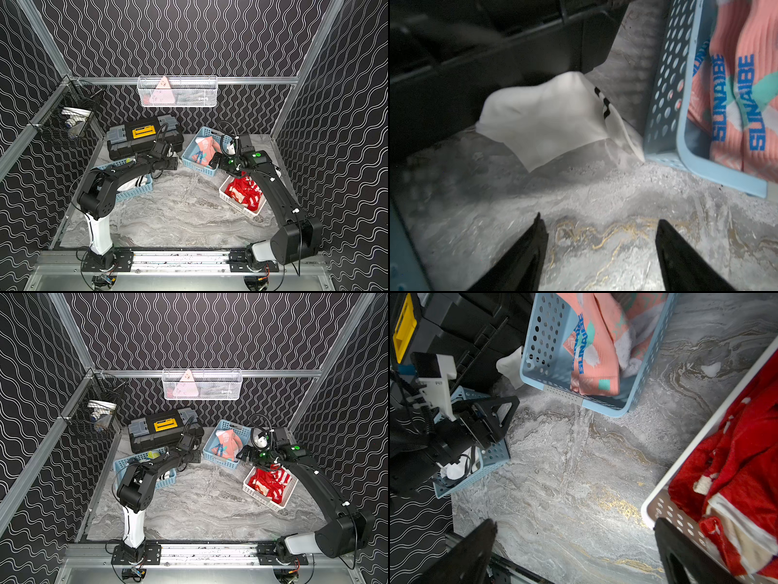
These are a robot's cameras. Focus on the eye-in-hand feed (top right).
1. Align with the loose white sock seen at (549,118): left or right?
left
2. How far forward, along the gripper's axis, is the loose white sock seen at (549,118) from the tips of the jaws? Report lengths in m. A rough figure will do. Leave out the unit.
0.10
